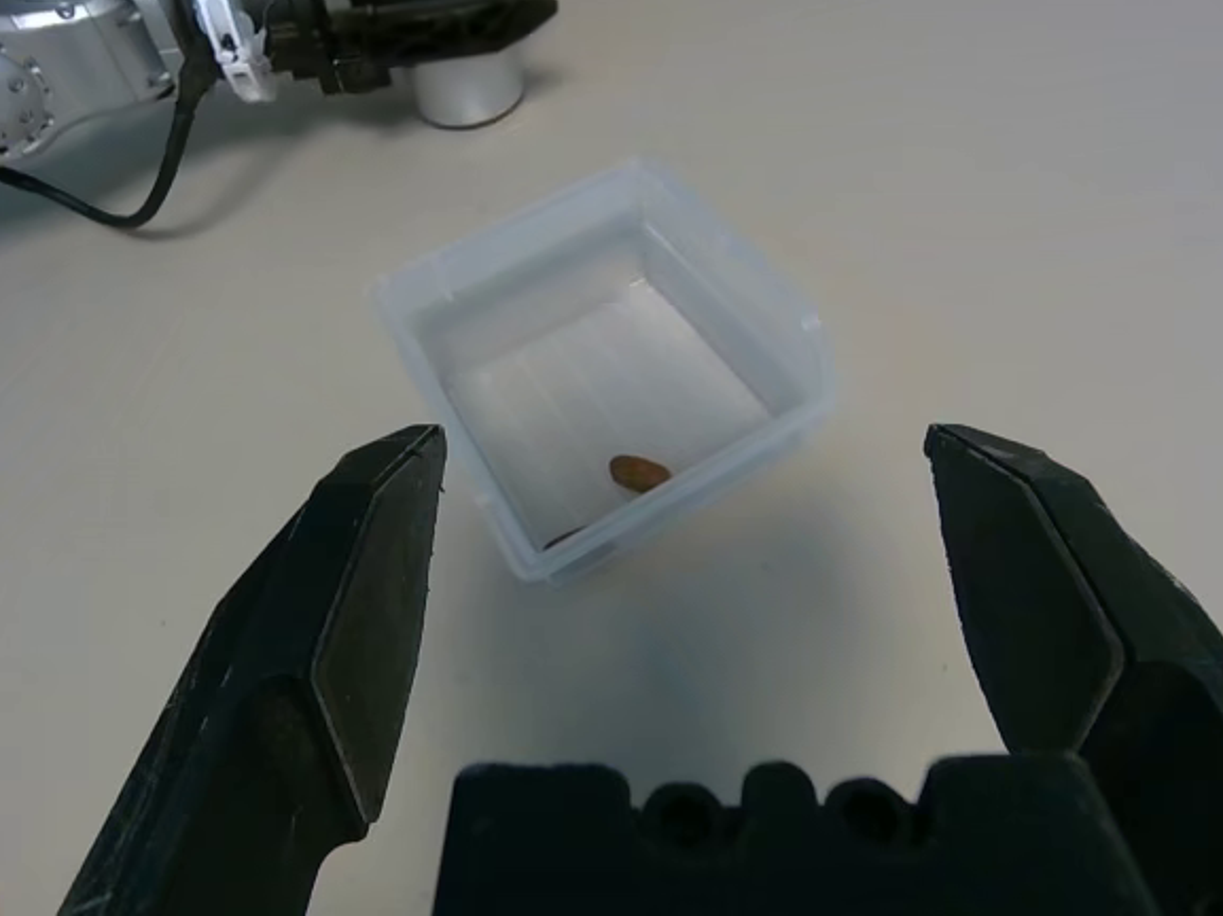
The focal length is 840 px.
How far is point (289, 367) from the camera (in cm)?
30.2
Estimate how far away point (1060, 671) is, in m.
0.09
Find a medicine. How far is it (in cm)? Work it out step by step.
Position in the image: (636, 471)
Edges: (609, 466), (662, 484)
Apparent size = √((662 - 609)² + (484 - 466)²) = 56 px
Real size ≈ 1.7 cm
Depth = focal length · real size / apparent size = 840 · 1.7 / 56 = 25.5 cm
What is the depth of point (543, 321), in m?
0.29
